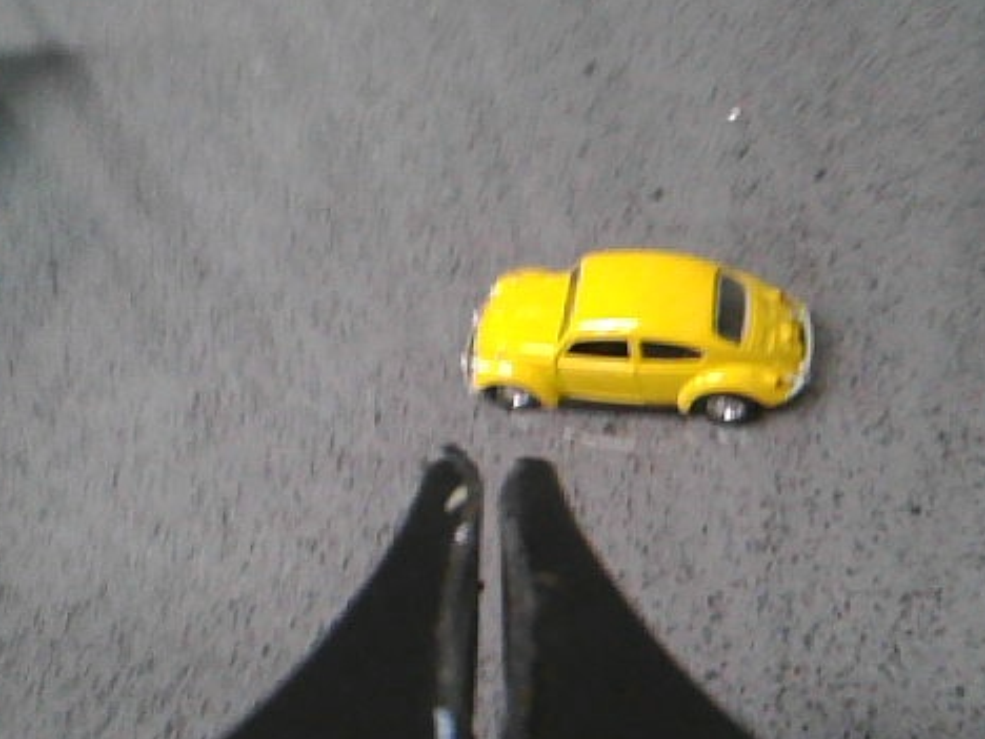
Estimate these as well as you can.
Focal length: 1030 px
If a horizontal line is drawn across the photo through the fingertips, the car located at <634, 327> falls above it.
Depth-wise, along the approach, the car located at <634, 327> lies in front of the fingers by 7 inches.
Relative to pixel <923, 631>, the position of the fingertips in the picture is higher.
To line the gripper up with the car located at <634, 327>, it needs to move 2 inches to the right.
